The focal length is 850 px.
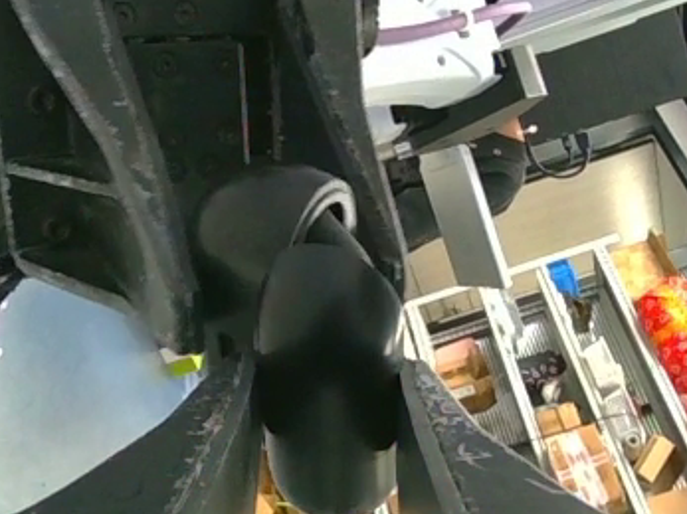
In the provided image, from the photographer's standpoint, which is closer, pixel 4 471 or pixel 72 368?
pixel 4 471

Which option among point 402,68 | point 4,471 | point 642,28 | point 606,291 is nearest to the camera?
point 402,68

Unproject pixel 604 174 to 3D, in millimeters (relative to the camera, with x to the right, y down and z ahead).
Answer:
(1411, -444, 4610)

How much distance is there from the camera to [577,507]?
0.079 meters

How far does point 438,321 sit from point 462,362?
25.1 centimetres

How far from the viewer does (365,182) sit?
167mm

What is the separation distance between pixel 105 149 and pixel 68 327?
0.630 m

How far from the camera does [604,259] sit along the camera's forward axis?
4361 mm

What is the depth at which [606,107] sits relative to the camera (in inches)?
40.13

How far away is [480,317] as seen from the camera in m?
4.391

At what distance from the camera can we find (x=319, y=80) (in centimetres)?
18.0

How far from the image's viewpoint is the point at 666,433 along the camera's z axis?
383.9cm

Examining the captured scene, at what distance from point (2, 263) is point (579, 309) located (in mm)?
4137

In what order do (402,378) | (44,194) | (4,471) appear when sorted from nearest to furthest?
(402,378) → (44,194) → (4,471)

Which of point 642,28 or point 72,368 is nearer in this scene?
point 72,368

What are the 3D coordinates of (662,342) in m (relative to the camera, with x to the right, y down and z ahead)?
(1.492, 0.403, 3.984)

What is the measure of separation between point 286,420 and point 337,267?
0.024 m

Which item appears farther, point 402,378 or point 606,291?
point 606,291

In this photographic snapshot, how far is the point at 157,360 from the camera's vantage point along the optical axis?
937 mm

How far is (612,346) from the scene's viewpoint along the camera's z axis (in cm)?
422.3

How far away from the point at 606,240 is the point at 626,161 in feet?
1.639

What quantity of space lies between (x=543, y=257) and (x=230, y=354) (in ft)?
14.557

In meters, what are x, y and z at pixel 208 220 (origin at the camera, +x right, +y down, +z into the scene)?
(-0.023, -0.006, 0.145)
